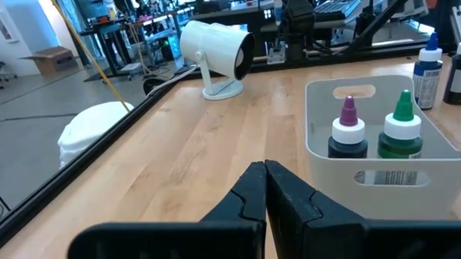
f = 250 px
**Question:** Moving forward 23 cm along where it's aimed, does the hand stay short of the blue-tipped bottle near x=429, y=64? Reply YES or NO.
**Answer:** YES.

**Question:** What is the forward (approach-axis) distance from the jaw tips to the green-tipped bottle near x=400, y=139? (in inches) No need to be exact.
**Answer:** 4 in.

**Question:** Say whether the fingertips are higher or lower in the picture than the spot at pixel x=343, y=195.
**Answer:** Higher.

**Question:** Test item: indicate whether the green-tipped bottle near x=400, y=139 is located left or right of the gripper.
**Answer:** Right.

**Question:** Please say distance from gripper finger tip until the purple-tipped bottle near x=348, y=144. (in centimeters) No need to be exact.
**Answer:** 16 cm.

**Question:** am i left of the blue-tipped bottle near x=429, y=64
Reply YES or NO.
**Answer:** YES.

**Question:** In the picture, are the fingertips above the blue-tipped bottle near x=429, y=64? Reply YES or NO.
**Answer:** NO.

